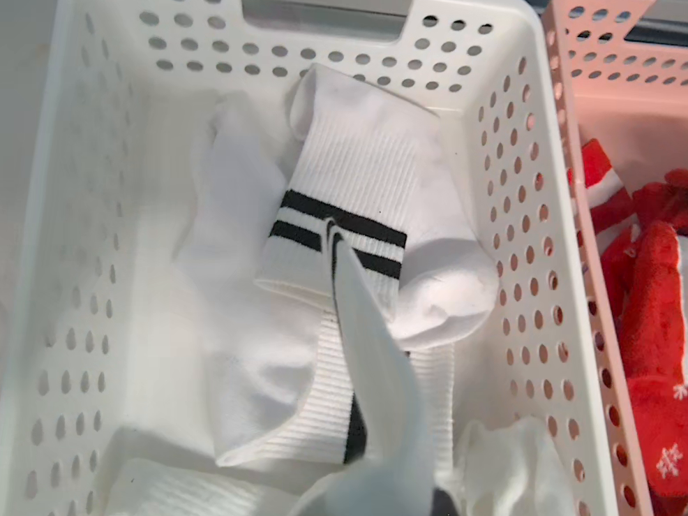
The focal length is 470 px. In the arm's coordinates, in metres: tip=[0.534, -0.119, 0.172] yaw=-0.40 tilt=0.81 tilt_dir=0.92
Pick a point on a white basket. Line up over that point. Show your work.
White basket: at (32, 239)
Where the gripper would land: (400, 490)
Gap right in the image ≈ -0.110 m
Gap up in the image ≈ 0.064 m
Image right, in the arm's axes = (cos(yaw), sin(yaw)) = (cos(-0.40), sin(-0.40)) = (0.921, -0.389)
Image up, in the arm's axes = (-sin(yaw), cos(yaw)) = (0.389, 0.921)
Move = gap right × image right + gap up × image up = -0.110 × (0.921, -0.389) + 0.064 × (0.389, 0.921) = (-0.076, 0.102) m
New position = tip + move = (0.534, -0.119) + (-0.076, 0.102) = (0.458, -0.017) m
Length of the move = √((-0.076)² + 0.102²) = 0.127 m
Lined up to begin with (within 0.02 m)? 0.127 ≥ 0.02, so no
